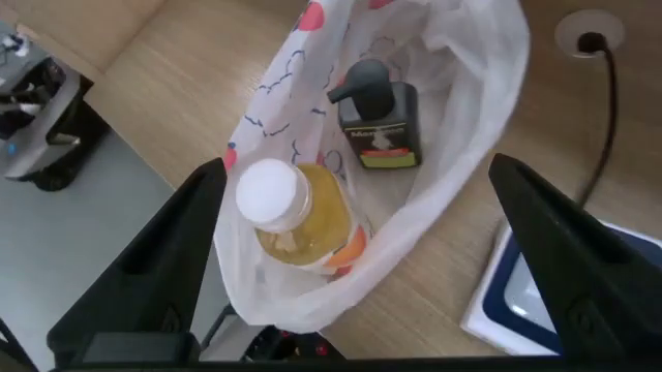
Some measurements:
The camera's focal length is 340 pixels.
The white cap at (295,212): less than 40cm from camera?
yes
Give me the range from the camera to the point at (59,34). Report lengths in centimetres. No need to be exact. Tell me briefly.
In camera coordinates, the point at (59,34) has a depth of 49cm.
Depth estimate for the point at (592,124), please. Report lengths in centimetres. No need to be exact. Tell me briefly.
The depth of the point at (592,124) is 29cm.
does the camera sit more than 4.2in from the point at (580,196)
yes
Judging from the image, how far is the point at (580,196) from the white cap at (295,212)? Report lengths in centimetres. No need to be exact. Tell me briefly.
Between the point at (580,196) and the white cap at (295,212), the distance is 23cm.
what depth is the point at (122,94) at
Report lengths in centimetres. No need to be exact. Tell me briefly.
The point at (122,94) lies at roughly 47cm from the camera.
